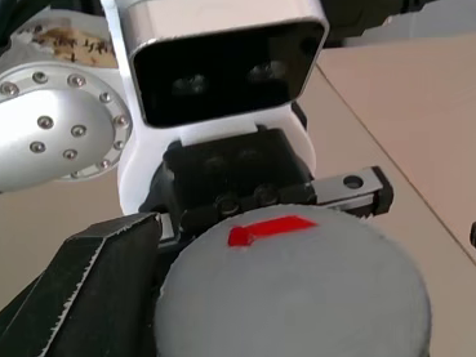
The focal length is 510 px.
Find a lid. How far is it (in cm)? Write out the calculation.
Pixel: (292, 317)
Edges: (154, 323), (427, 354)
Apparent size = sqrt((427 - 154)**2 + (354 - 323)**2) = 275 px
Physical size ~ 4.5 cm
Depth = focal length * physical size / apparent size = 510 * 4.5 / 275 = 8.3 cm
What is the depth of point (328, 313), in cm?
8.2
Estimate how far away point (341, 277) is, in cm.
8.9
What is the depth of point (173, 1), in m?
0.099
